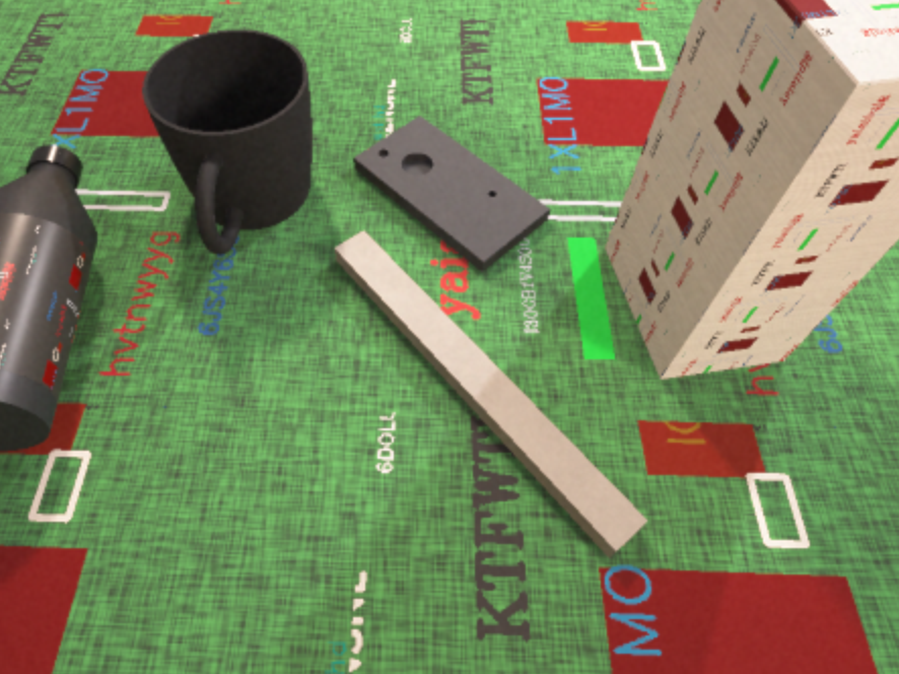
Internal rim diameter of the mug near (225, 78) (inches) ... 3 inches
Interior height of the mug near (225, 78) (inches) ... 3 inches
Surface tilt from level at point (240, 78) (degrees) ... 86°
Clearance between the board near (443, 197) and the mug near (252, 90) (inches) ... 1 inch
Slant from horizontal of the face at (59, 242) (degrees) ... 56°
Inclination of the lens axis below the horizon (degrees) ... 59°
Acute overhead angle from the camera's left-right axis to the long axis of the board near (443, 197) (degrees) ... 45°
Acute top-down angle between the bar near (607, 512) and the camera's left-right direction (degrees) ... 50°
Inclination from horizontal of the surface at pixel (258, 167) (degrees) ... 86°
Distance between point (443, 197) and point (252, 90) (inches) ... 6 inches
